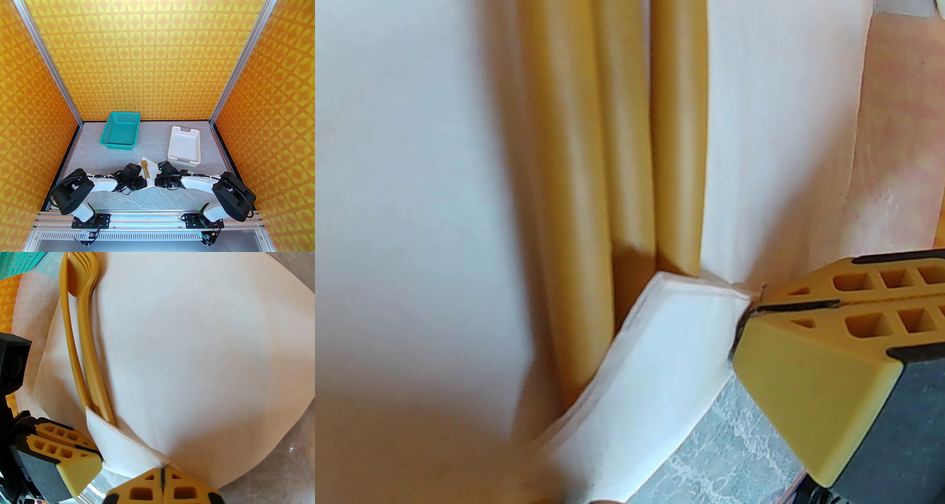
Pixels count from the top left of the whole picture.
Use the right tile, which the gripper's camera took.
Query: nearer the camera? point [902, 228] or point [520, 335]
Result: Point [520, 335] is the nearer one.
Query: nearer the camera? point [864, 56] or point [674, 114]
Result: Point [674, 114] is the nearer one.
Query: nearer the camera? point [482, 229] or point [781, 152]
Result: Point [482, 229] is the nearer one.
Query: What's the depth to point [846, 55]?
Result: Depth: 14.3 cm.
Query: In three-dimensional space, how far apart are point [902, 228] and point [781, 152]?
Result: approx 22.5 cm
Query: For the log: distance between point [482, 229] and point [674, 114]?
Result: Estimated: 2.9 cm.
